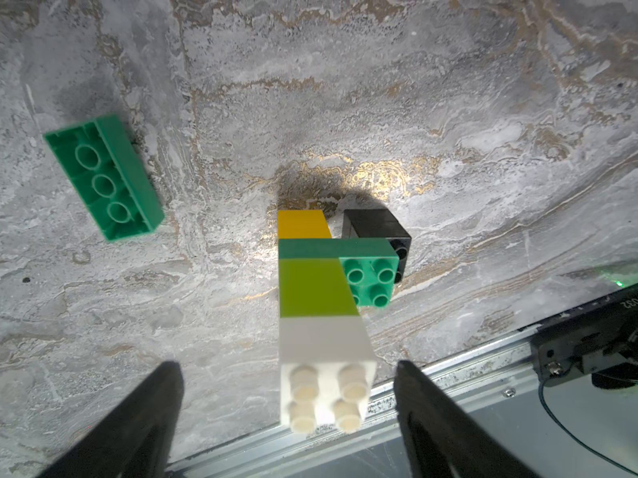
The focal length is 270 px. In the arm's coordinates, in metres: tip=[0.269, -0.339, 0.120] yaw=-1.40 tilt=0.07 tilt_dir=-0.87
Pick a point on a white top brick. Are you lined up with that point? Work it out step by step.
White top brick: at (325, 393)
Where the gripper would land: (289, 378)
Gap right in the image ≈ 0.012 m
Gap up in the image ≈ 0.001 m
Image right, in the arm's axes = (cos(yaw), sin(yaw)) = (cos(-1.40), sin(-1.40)) = (0.170, -0.985)
Image up, in the arm's axes = (-sin(yaw), cos(yaw)) = (0.985, 0.170)
Move = gap right × image right + gap up × image up = 0.012 × (0.170, -0.985) + 0.001 × (0.985, 0.170) = (0.003, -0.012) m
Goal = tip + move = (0.269, -0.339) + (0.003, -0.012) = (0.272, -0.351) m
Distance to move = √(0.003² + (-0.012)²) = 0.012 m
Lined up (within 0.02 m)? 0.012 < 0.02, so yes
